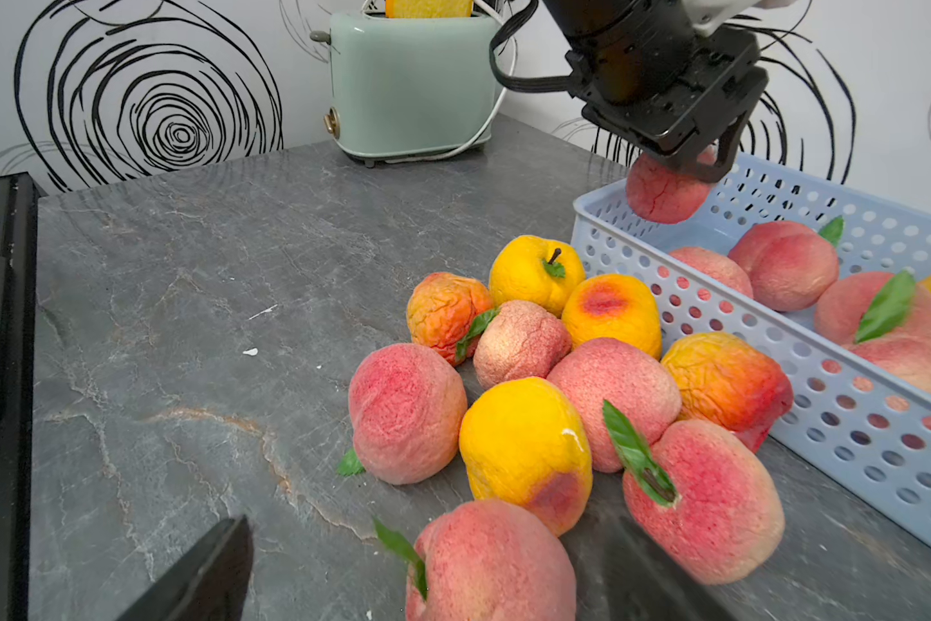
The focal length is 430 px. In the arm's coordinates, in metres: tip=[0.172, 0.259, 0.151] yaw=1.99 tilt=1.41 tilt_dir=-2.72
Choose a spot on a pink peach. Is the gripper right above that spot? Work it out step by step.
Pink peach: pixel (666, 192)
Spot straight below the gripper: below the image
Error right in the image: about 0.178 m
Error up in the image: about 0.258 m
Image right, in the arm's axes = (cos(yaw), sin(yaw)) = (cos(1.99), sin(1.99)) = (-0.407, 0.913)
Image up, in the arm's axes = (-sin(yaw), cos(yaw)) = (-0.913, -0.407)
Move = error right * image right + error up * image up = 0.178 * (-0.407, 0.913) + 0.258 * (-0.913, -0.407) = (-0.308, 0.058) m
Goal = tip + move = (0.172, 0.259) + (-0.308, 0.058) = (-0.136, 0.317) m
Length of the move = sqrt((-0.308)^2 + 0.058^2) = 0.313 m
Lined up (within 0.02 m)? 0.313 >= 0.02, so no
